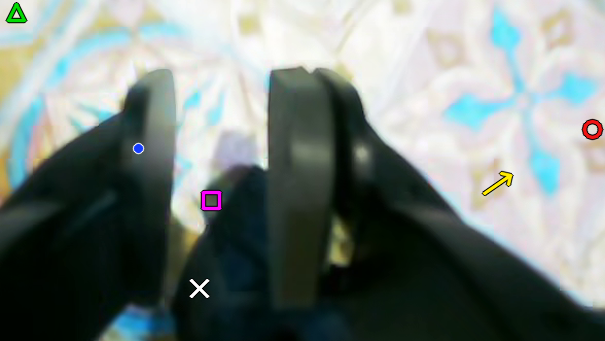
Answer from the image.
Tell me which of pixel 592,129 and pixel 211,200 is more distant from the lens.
pixel 592,129
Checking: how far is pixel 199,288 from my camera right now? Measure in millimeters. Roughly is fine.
159 mm
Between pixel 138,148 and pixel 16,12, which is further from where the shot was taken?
pixel 16,12
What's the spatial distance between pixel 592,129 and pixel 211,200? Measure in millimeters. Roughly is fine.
134 mm
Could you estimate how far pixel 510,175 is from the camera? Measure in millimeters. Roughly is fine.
194 mm
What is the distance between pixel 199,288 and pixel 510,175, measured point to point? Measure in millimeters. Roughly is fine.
108 mm
